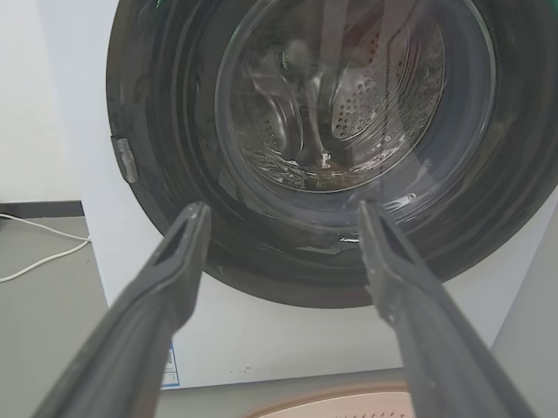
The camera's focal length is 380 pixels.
Can you measure the point at 9,280 to the point at 31,251? Answer in millimeters. No need to be exact.
112 mm

depth from camera for the point at 31,251
Answer in millimeters. No need to be exact.
1002 mm

What is the distance between the camera and the point at 248,198? Answer in millimeters. No need to be exact.
451 mm

Give me the range from the camera to the point at 133,241. Answer in millimeters. No need to be exact.
470 mm

